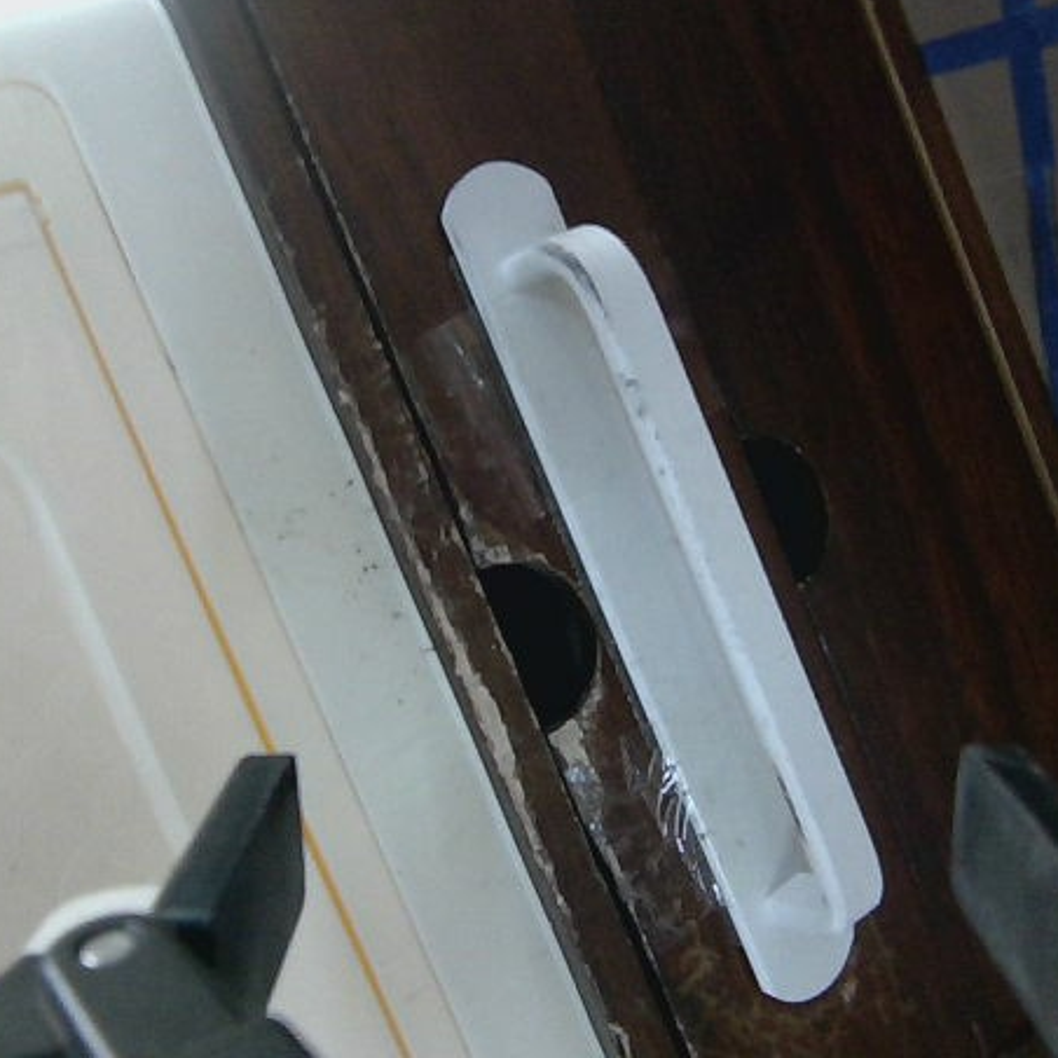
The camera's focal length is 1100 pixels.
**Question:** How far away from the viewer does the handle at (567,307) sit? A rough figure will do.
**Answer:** 0.24 meters

